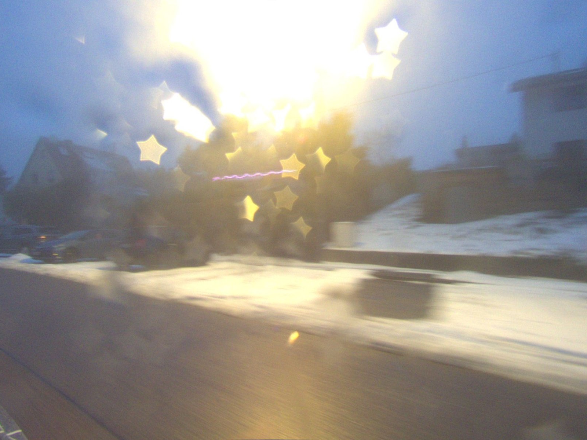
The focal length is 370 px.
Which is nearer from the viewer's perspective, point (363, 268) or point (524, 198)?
point (363, 268)

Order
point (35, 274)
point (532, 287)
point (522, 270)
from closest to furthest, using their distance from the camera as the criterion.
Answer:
point (532, 287), point (522, 270), point (35, 274)

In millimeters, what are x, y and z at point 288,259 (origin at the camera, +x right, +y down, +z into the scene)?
(-214, 1471, 14057)

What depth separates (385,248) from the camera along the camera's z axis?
12644mm

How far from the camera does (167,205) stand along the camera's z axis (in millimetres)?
19955

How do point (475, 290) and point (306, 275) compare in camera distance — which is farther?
point (306, 275)

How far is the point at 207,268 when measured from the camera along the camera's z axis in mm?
13225

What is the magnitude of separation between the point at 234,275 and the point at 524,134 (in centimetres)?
1988

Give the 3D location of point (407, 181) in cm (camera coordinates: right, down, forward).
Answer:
(763, -252, 2507)

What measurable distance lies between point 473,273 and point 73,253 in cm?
1475

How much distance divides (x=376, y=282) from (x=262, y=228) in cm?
566

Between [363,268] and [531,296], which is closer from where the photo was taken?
[531,296]

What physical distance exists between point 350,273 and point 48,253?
11.9 meters

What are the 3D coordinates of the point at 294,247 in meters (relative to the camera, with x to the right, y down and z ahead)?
(0.02, 1.01, 13.88)

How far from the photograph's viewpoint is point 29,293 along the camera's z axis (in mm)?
8125

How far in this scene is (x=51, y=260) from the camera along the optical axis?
1405 centimetres

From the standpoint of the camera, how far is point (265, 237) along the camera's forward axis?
575 inches

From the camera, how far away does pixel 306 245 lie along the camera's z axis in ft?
44.5

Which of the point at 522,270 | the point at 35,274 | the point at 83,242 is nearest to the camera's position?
the point at 522,270

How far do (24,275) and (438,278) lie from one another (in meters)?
12.5

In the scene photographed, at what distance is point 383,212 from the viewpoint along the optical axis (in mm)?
16987

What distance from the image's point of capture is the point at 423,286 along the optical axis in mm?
9687

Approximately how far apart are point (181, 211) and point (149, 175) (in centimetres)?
5382
